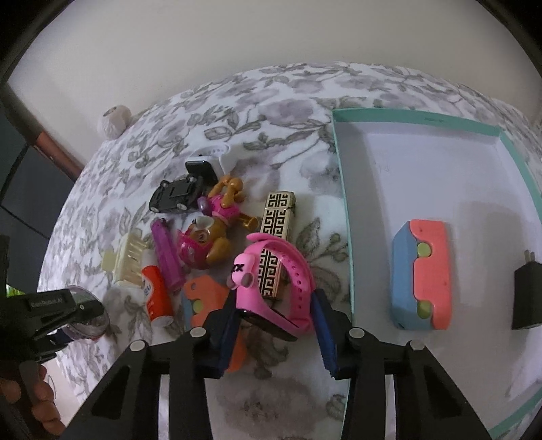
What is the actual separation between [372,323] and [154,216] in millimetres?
239

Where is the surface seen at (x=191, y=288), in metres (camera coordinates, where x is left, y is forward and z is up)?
(0.060, 0.140, -0.036)

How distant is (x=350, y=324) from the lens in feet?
0.265

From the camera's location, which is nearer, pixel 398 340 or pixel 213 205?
pixel 398 340

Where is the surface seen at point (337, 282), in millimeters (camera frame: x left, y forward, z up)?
(-42, 135, -29)

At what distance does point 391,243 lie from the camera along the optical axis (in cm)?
13.2

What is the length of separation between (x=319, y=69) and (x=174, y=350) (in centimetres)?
40.7

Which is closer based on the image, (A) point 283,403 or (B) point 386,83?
(A) point 283,403

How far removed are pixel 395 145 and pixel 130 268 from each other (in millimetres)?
283

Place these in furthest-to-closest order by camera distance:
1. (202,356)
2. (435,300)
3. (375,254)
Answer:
1. (375,254)
2. (435,300)
3. (202,356)

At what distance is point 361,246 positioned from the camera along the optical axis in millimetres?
137

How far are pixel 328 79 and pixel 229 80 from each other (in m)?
0.216

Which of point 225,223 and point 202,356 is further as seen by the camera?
point 225,223

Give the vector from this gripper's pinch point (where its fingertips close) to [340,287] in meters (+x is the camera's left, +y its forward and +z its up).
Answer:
(-0.043, 0.004, 0.004)

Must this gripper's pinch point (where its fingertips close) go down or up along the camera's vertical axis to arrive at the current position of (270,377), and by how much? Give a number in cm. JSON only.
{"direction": "down", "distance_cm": 5.8}

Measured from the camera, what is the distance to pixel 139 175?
267 millimetres

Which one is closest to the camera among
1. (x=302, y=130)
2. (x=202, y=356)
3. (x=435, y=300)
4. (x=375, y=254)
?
(x=202, y=356)

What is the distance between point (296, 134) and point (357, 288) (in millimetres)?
167

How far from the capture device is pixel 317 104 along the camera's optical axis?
21.7 centimetres

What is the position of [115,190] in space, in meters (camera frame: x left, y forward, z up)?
(0.279, 0.280, 0.085)

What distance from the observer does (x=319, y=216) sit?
0.158 m

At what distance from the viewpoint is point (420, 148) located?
0.155m

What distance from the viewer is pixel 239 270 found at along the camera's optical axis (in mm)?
101

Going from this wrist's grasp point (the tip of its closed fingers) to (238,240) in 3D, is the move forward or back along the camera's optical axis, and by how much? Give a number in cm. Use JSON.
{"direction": "forward", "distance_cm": 3.7}

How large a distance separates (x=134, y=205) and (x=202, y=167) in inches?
5.32

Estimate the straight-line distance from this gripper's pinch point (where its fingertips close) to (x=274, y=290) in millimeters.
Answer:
4

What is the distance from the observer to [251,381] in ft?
0.393
